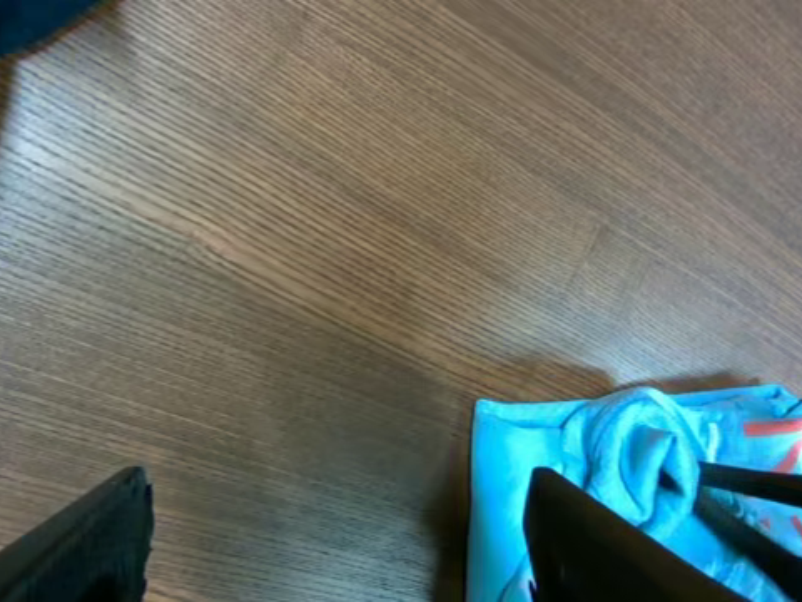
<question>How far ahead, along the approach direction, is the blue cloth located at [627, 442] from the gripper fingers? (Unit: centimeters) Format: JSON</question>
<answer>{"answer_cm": 13.2}</answer>
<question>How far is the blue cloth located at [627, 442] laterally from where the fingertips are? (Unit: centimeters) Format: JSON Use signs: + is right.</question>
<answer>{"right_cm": 13.6}</answer>
